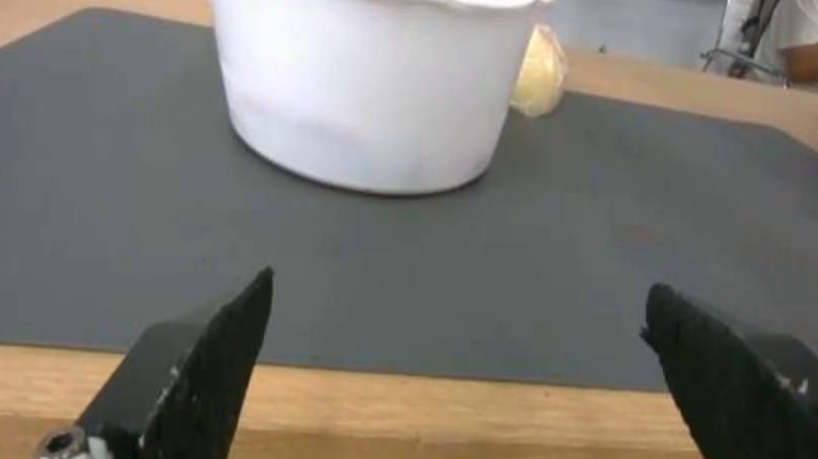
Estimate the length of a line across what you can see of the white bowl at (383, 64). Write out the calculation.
Real size ≈ 18.0 cm
Endpoints: (221, 64), (520, 64)
Size in pixels = 520 − 221 = 299 px
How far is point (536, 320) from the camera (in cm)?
24.4
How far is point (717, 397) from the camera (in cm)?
10.3
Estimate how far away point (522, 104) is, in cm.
45.8
